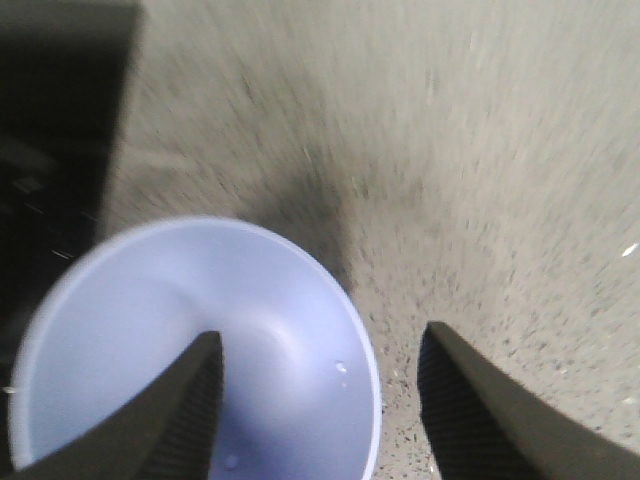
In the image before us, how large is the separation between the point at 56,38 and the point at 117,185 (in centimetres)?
10.8

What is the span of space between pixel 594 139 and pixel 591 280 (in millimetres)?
80

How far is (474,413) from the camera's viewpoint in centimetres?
8.2

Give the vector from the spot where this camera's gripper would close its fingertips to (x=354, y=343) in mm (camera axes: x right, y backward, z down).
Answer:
(12, -87, 16)

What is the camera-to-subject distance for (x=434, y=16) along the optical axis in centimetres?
30.1

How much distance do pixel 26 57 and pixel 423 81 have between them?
25.0cm

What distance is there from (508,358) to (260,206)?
15.8 centimetres

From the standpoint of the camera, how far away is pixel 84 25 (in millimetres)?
314

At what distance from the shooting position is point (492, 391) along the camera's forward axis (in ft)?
0.271

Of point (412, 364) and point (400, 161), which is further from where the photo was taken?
point (400, 161)

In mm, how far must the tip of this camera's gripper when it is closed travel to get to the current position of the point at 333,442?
118

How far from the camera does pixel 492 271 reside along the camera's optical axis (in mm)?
266

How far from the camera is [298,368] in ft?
0.828

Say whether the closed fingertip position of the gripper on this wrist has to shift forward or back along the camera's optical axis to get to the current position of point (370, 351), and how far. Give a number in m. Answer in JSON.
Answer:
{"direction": "forward", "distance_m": 0.074}

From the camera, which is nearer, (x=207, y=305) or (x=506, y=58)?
(x=207, y=305)

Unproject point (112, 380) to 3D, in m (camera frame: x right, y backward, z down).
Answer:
(-0.104, -0.242, 0.074)

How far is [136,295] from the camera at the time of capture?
241mm

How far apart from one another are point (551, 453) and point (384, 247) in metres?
0.210

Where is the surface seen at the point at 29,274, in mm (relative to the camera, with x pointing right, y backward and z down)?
(-170, -285, 26)

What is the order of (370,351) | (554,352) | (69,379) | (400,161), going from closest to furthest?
(370,351), (69,379), (554,352), (400,161)

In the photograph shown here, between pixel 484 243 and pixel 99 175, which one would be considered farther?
pixel 99 175

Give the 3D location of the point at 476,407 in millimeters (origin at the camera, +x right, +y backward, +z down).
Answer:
(25, -81, 29)

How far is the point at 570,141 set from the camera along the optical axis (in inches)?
10.98

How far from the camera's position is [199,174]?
291 millimetres

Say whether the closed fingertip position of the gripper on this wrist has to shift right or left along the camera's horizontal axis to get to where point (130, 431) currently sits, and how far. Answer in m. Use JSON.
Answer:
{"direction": "left", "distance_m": 0.030}

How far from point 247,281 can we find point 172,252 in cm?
4.4

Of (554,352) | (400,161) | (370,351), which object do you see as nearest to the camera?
(370,351)
